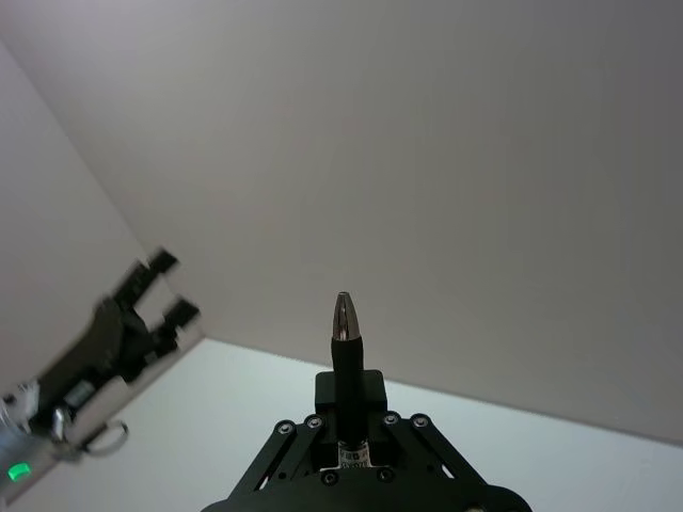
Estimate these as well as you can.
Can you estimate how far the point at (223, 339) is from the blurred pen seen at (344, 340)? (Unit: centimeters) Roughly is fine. It's about 92 cm.
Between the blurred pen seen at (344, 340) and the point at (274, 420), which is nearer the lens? Looks like the blurred pen seen at (344, 340).
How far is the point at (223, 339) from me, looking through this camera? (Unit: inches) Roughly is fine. Close to 40 in.
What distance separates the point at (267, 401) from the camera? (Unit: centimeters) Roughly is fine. Its depth is about 74 cm.
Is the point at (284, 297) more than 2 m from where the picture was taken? nope
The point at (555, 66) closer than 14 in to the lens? yep
